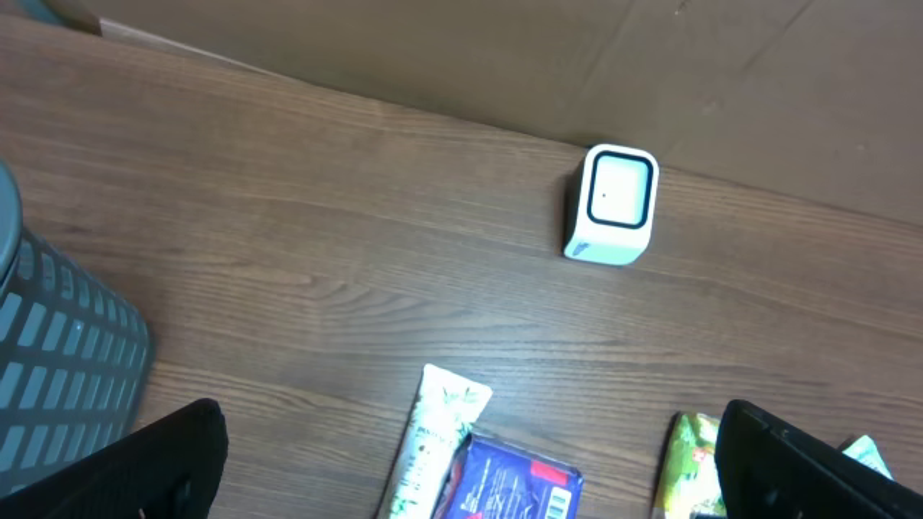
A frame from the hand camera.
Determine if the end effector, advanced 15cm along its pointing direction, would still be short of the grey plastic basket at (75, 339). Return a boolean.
true

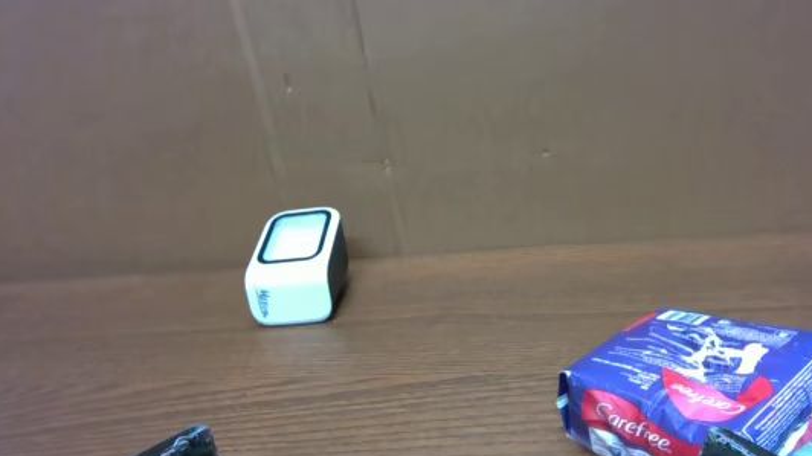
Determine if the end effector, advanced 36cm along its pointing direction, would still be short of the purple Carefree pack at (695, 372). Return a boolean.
false

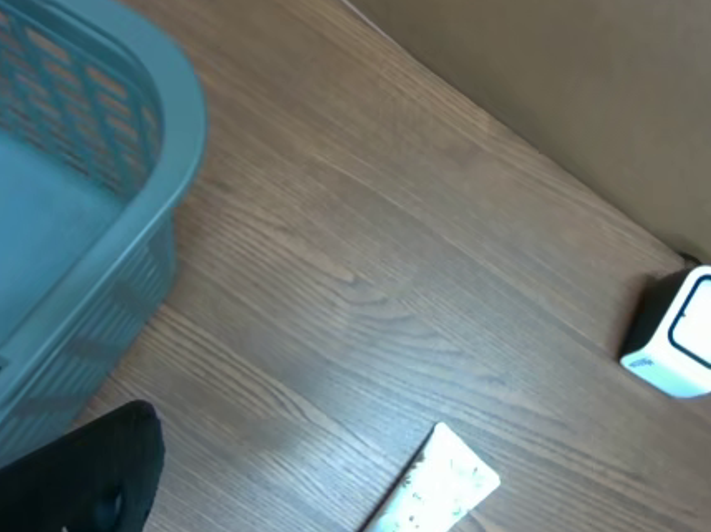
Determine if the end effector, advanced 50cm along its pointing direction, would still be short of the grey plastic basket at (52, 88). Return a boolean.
false

